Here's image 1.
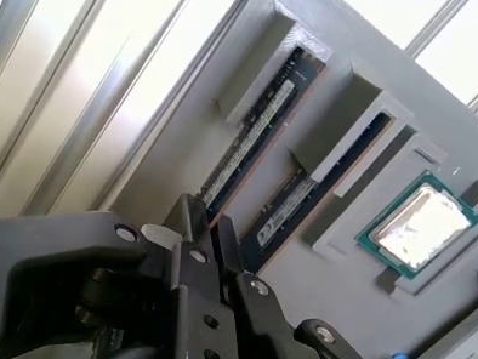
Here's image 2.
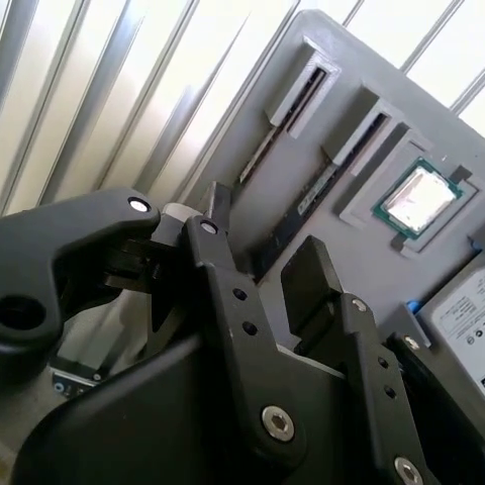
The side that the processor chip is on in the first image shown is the right.
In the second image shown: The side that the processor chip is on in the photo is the right.
